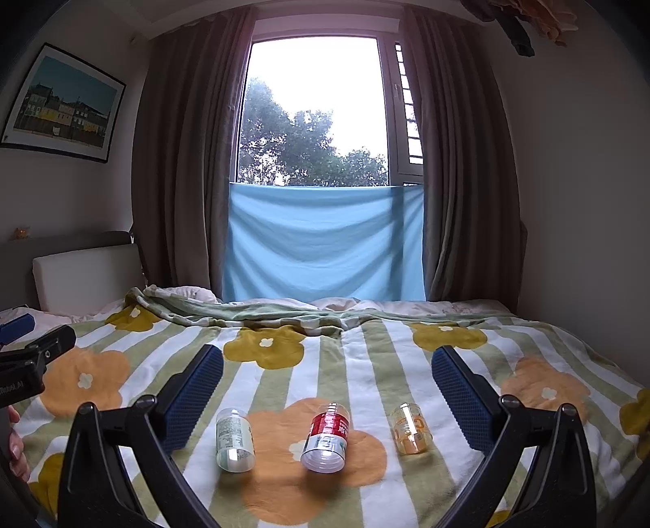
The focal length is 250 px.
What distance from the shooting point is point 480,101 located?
93.4 centimetres

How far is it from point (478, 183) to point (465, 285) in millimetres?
540

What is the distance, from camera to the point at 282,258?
4.298ft

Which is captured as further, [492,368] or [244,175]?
[244,175]

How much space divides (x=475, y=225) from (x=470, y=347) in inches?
29.04

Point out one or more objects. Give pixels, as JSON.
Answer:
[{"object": "white-labelled clear cup", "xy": [235, 441]}, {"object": "red-and-white labelled clear cup", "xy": [327, 438]}]

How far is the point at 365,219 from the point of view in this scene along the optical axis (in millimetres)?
1286

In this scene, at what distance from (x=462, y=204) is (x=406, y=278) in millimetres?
512

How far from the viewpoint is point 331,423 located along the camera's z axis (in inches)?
13.91

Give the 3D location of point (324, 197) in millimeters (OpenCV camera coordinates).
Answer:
(-8, -418, 1270)

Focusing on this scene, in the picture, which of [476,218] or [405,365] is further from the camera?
[476,218]

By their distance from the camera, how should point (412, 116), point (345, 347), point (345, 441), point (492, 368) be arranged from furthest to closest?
point (412, 116) → point (345, 347) → point (492, 368) → point (345, 441)

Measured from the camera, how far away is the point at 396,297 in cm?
136.1

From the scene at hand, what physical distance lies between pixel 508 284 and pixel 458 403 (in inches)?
54.00

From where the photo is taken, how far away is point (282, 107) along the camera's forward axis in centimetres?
119.3

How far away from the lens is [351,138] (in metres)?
1.248

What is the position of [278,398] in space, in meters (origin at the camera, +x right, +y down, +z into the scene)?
(-0.105, 0.269, 0.499)

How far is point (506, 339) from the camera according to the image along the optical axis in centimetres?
58.2
